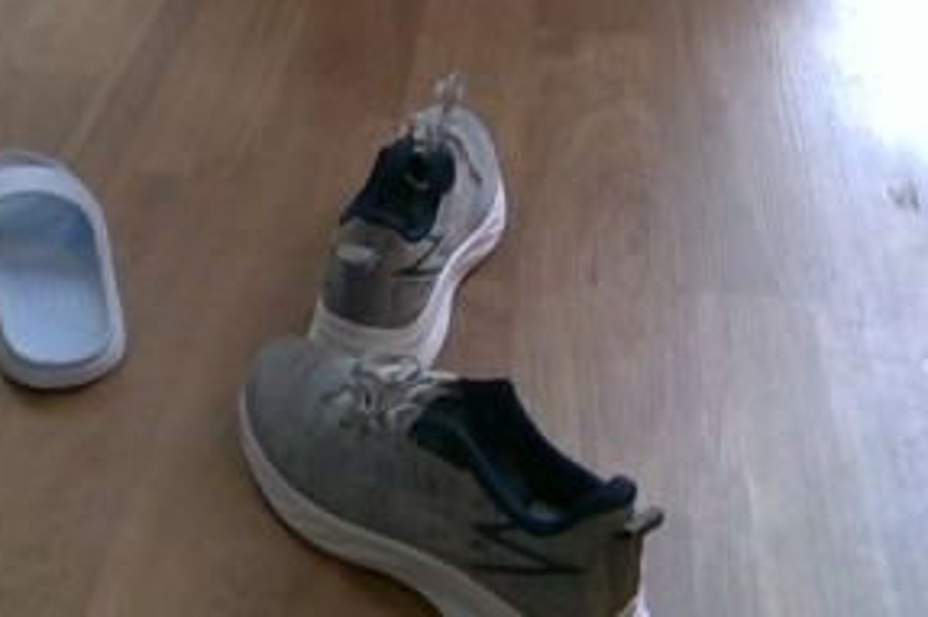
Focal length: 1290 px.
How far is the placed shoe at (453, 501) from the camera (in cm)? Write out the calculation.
Real size ≈ 10.8 cm
Edge pixels: (401, 580), (519, 406)
Size in the image = √((519 - 401)² + (580 - 406)²) = 210 px
Distance from the camera = focal length × real size / size in the image = 1290 × 10.8 / 210 = 66.3 cm
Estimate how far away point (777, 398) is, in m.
0.782
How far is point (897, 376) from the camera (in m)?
0.797
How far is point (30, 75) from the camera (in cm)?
110.8
